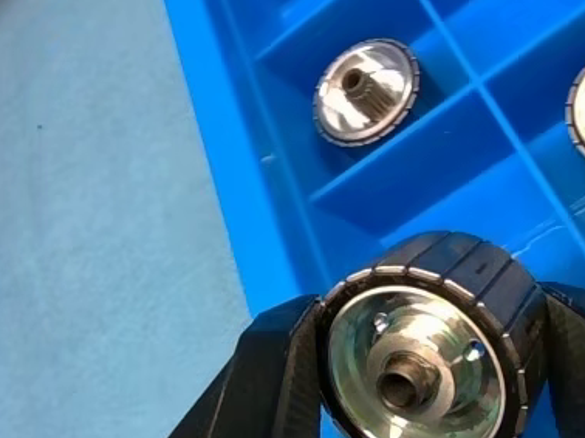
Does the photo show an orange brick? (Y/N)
N.
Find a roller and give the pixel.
column 429, row 375
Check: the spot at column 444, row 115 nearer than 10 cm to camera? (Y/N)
N.
